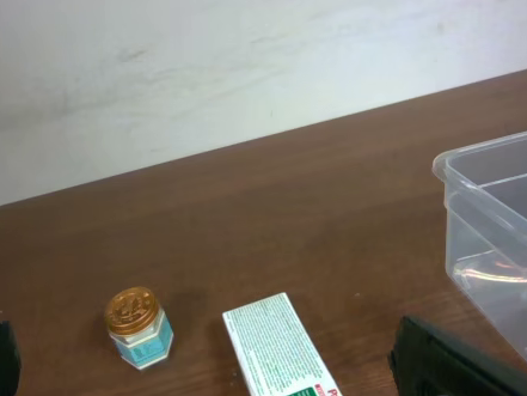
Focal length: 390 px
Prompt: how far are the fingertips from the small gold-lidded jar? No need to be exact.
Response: About 20 centimeters

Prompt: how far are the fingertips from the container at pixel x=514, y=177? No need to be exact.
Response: About 30 centimeters

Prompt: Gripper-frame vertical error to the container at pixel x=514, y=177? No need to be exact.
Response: Down by 4 centimeters

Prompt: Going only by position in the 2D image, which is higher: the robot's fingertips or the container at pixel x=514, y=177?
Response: The container at pixel x=514, y=177

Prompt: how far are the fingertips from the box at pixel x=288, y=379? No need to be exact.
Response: About 16 centimeters

